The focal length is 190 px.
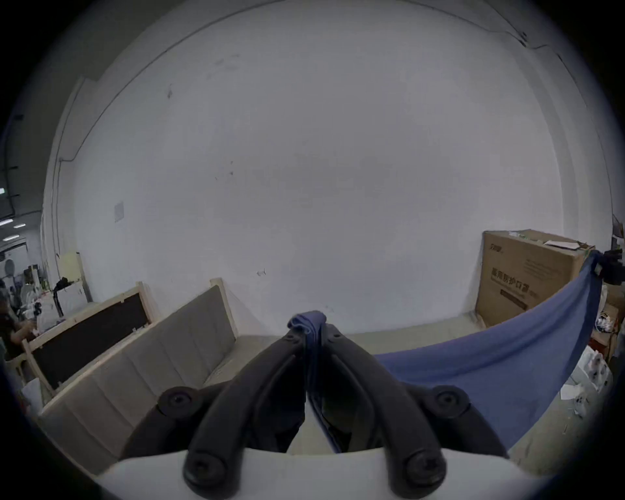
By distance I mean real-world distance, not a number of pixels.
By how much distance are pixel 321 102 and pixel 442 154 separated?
667mm

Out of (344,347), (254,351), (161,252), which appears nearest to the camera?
(344,347)

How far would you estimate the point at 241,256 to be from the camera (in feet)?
3.057

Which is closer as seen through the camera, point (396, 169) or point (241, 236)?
point (396, 169)

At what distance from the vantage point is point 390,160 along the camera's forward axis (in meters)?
0.759

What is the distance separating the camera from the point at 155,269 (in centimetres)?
103.7

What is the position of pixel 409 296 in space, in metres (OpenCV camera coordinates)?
(0.512, 0.238, 0.874)

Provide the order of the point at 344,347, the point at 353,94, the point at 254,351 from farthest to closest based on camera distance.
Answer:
the point at 254,351 → the point at 353,94 → the point at 344,347

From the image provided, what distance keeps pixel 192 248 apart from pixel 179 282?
0.288 metres

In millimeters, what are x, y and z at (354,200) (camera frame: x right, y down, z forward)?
(192, -232, 818)

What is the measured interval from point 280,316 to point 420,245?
2.724 ft

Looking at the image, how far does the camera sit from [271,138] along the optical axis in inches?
31.32

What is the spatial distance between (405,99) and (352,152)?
18.03 inches

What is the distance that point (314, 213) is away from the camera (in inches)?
33.46

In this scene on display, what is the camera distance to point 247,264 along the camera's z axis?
93.7 cm

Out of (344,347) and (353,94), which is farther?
(353,94)

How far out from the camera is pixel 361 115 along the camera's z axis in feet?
2.381

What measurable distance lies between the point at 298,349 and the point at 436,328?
1057mm

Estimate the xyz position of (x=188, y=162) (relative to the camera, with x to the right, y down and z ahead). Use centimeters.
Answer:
(-73.8, -52.7, 86.3)

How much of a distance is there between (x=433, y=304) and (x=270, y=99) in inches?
56.01

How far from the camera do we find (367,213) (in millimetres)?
823

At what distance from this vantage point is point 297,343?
0.089 m

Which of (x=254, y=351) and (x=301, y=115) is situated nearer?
(x=301, y=115)
